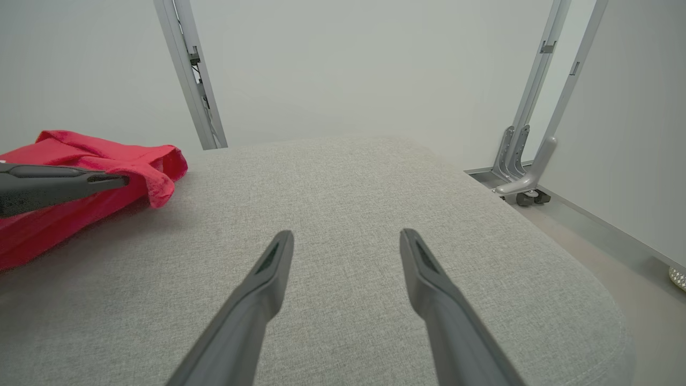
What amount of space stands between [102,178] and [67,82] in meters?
0.620

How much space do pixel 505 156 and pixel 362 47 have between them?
0.702 metres

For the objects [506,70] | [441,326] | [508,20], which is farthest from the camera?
[506,70]

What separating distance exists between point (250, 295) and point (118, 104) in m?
0.806

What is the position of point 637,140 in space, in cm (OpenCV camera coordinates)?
(73.4, -18.4, 61.9)

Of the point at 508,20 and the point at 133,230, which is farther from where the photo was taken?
the point at 508,20

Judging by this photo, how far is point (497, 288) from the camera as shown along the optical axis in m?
0.222

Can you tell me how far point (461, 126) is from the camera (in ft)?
2.989

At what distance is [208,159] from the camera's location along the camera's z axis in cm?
40.9

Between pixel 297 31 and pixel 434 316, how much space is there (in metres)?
0.755

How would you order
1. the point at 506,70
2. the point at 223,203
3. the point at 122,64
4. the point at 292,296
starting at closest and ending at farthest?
the point at 292,296 → the point at 223,203 → the point at 122,64 → the point at 506,70

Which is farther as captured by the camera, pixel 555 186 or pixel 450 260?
pixel 555 186

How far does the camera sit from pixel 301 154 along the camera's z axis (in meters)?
0.421

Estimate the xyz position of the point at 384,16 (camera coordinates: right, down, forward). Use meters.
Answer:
(0.106, -0.506, 0.666)

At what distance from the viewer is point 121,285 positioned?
0.208 meters

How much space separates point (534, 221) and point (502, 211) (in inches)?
29.77

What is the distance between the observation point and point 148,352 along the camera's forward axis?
17.3 cm

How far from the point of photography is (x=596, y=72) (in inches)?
26.38

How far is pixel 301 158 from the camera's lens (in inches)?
16.06

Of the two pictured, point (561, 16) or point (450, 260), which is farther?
point (561, 16)

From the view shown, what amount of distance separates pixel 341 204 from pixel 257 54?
0.558 m

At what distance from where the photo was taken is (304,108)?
749 millimetres

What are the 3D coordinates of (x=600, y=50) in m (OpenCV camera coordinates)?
(0.677, -0.430, 0.652)
